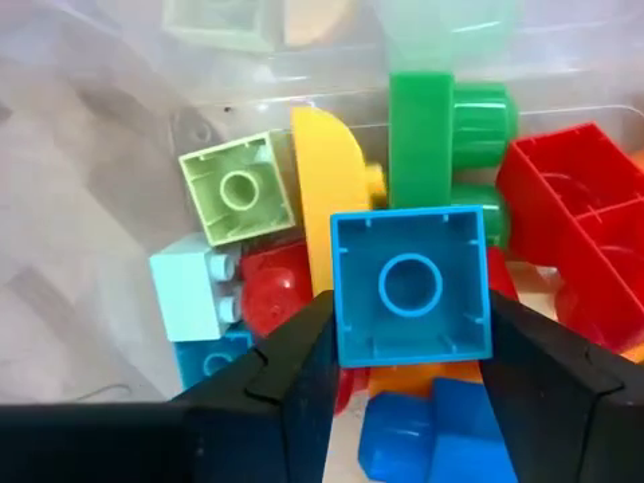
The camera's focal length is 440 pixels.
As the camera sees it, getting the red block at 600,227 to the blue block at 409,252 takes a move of 55 mm left, 6 mm down and 24 mm back.
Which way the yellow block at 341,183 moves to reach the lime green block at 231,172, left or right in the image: left.
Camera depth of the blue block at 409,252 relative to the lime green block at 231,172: closer.
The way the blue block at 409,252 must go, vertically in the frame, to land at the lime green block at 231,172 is up.
